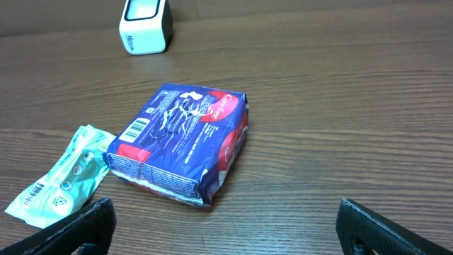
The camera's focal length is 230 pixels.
The estimated depth of the purple pack from the camera is 21.6 cm.
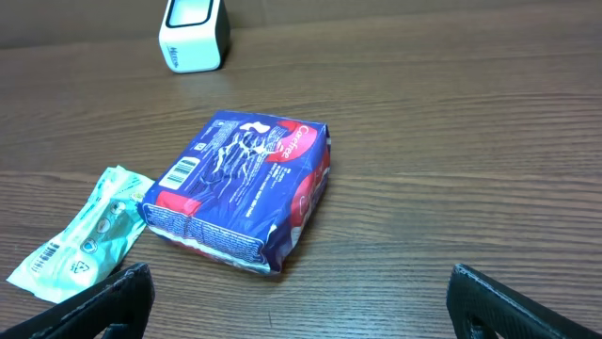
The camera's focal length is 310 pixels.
The estimated depth of the green packet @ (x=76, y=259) from the camera is 23.5 cm.
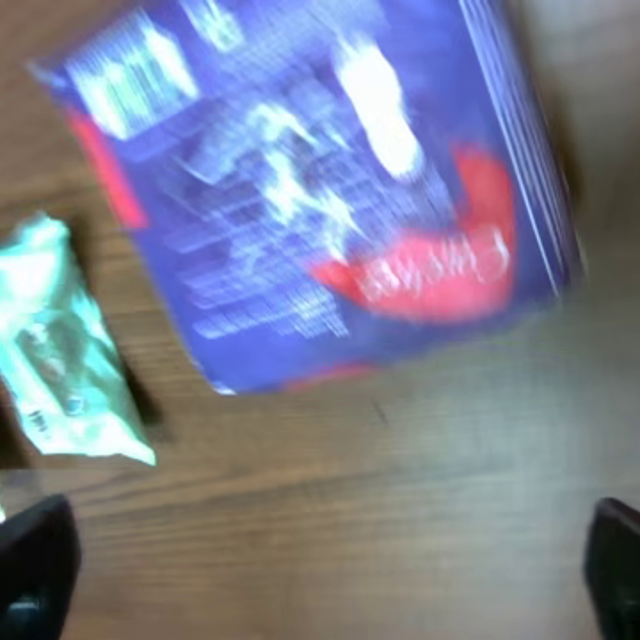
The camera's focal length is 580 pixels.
The estimated depth of the green packet @ (x=8, y=287) from the camera is 25.0 cm.
